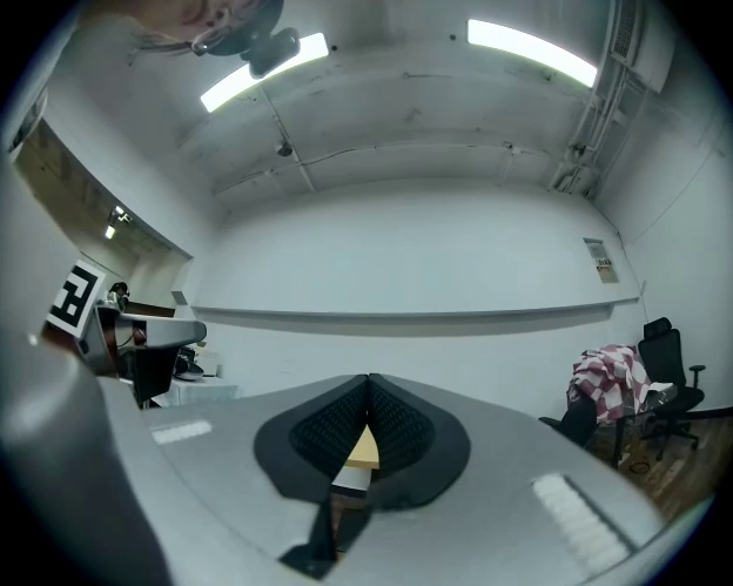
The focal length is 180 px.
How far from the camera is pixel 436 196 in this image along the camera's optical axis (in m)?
1.623

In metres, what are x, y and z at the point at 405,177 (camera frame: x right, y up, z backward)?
(0.455, 1.334, -1.802)

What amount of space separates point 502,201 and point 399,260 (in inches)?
53.10

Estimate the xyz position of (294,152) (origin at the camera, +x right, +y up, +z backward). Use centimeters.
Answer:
(-75.9, 146.4, -147.0)

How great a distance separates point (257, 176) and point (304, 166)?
68.2 centimetres

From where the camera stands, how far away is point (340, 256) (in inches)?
60.84

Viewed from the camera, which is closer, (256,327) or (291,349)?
(291,349)

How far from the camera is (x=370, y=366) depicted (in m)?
1.290

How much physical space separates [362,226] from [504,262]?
1.310 m

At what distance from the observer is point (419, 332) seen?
131.8 centimetres

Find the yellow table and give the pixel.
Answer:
(362, 448)

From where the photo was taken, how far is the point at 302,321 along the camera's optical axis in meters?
1.534

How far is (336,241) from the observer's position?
63.86 inches

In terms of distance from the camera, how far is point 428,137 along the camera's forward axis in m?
1.438

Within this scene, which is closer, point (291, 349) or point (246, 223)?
point (291, 349)

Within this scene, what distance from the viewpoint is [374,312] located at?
4.236 feet

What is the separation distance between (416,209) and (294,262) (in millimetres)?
1299

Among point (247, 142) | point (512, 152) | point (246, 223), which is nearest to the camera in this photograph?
point (512, 152)
